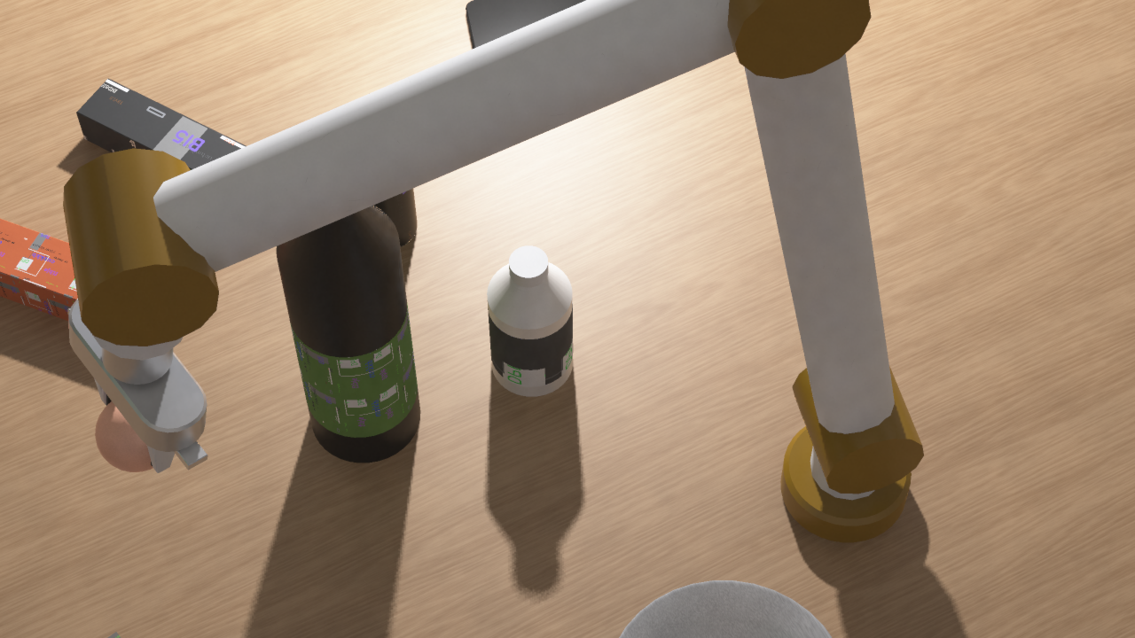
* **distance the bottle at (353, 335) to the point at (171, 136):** 1.3 ft
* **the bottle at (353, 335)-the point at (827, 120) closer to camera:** The point at (827, 120)
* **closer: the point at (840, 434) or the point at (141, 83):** The point at (840, 434)
